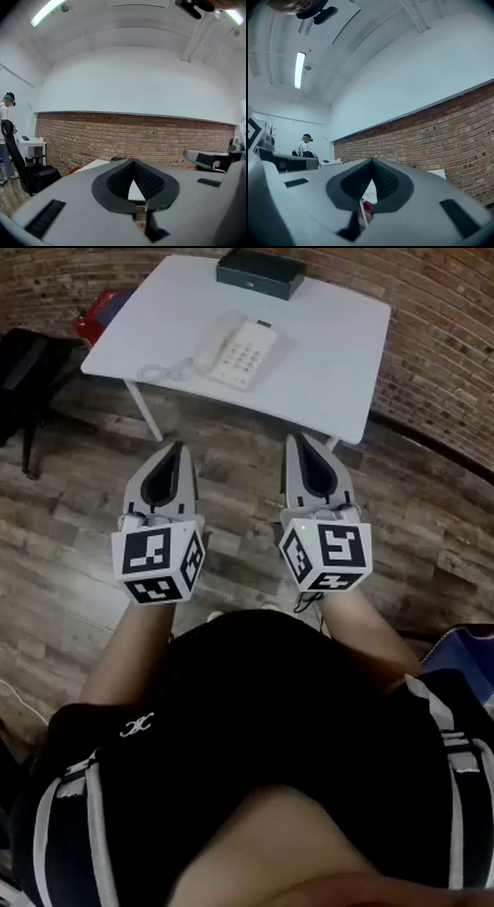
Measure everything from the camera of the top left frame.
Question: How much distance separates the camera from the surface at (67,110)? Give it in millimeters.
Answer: 1111 mm

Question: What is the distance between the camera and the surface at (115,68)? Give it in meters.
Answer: 1.125 m

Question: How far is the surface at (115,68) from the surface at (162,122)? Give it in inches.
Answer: 48.0 in

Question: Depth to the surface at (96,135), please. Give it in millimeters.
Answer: 1083 mm

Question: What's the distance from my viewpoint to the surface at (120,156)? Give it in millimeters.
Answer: 973 mm

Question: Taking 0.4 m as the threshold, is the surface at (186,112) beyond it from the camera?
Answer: yes

